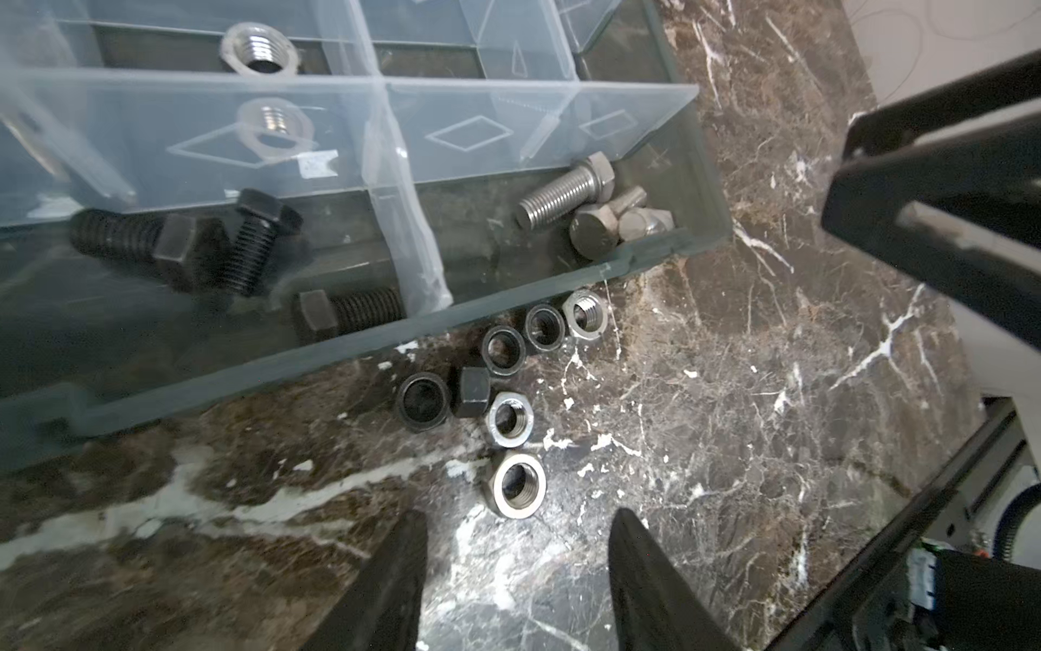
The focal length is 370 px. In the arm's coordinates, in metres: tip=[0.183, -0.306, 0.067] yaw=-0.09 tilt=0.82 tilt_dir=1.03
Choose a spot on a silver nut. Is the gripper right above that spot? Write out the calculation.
Silver nut: pixel (515, 484)
Going straight down, the gripper lands at: (450, 497)
Offset right in the picture ~ 0.028 m
Offset up in the picture ~ 0.003 m
Picture right, in the arm's axes = (cos(yaw), sin(yaw)) = (cos(-0.09), sin(-0.09)) = (0.996, -0.090)
Picture up, in the arm's axes = (-sin(yaw), cos(yaw)) = (0.090, 0.996)
Move = offset right * picture right + offset up * picture up = 0.028 * (0.996, -0.090) + 0.003 * (0.090, 0.996) = (0.028, 0.000) m
Target = tip + move = (0.183, -0.306) + (0.028, 0.000) = (0.211, -0.306) m
Distance to move = sqrt(0.028**2 + 0.000**2) = 0.028 m
Lined up (within 0.02 m)? 0.028 >= 0.02, so no
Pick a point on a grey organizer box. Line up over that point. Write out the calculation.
Grey organizer box: pixel (121, 353)
Going straight down, the gripper lands at: (450, 497)
Offset right in the picture ~ -0.107 m
Offset up in the picture ~ 0.047 m
Picture right, in the arm's axes = (cos(yaw), sin(yaw)) = (cos(-0.09), sin(-0.09)) = (0.996, -0.090)
Picture up, in the arm's axes = (-sin(yaw), cos(yaw)) = (0.090, 0.996)
Move = offset right * picture right + offset up * picture up = -0.107 * (0.996, -0.090) + 0.047 * (0.090, 0.996) = (-0.102, 0.056) m
Target = tip + move = (0.183, -0.306) + (-0.102, 0.056) = (0.081, -0.250) m
Distance to move = sqrt((-0.102)**2 + 0.056**2) = 0.116 m
Lined up to begin with (within 0.02 m)? 0.116 >= 0.02, so no
